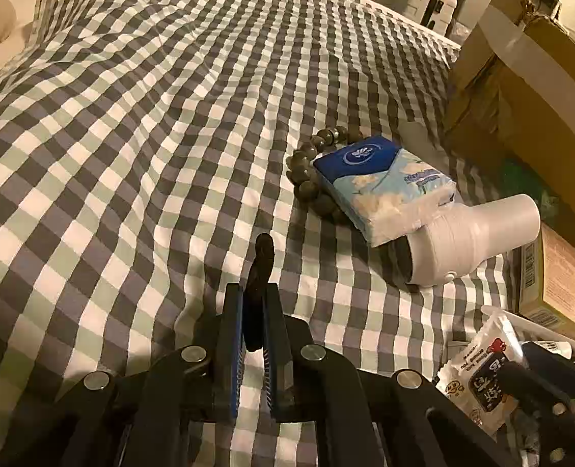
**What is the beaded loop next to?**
The beaded loop is next to the blue and white packet, partly under it.

**60 mm — is the point located at (263,267) closer than that to the camera?**
no

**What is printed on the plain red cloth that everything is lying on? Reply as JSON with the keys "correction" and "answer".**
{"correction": "The cloth is not plain red; it is black and white.", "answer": "a small checked pattern"}

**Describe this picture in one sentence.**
A dark gripper reaches over a rumpled black and white checked cloth, with a beaded loop, a blue and white packet, a white cylindrical item and some boxes toward the right.

